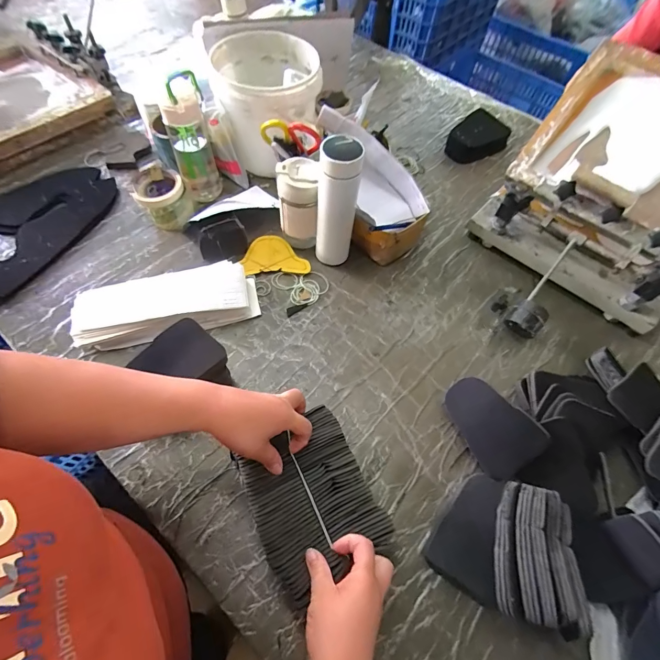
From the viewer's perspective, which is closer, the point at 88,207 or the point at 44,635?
the point at 44,635

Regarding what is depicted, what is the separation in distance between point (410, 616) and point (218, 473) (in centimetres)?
29.9

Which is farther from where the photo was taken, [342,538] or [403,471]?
[403,471]

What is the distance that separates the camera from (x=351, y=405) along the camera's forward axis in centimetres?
56.7

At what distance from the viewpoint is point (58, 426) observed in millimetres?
325

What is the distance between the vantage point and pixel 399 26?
4.194 ft

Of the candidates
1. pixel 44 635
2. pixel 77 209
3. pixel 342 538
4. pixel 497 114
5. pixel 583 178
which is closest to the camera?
pixel 44 635

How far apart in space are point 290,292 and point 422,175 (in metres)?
0.437

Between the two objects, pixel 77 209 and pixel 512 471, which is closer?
pixel 512 471

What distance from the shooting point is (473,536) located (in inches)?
20.74

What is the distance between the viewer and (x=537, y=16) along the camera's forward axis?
169.1 cm

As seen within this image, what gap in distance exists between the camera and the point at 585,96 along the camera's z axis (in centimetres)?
64.1

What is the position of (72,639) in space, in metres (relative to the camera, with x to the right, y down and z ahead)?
(-0.137, 0.165, 0.192)

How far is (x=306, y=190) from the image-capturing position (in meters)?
0.595

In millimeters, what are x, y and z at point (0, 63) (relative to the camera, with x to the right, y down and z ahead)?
(-793, -642, 870)

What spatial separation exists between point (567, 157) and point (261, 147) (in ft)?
1.913

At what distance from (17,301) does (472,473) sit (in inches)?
30.81

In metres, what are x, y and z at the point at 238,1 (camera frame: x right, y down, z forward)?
(-0.178, -0.639, 0.702)

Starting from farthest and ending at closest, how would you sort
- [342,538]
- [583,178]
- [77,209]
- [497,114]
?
1. [497,114]
2. [77,209]
3. [583,178]
4. [342,538]

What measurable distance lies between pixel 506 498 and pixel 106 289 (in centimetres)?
66.8

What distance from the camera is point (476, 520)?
53.4 centimetres

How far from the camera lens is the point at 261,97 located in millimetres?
644

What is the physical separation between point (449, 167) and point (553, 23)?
5.733ft
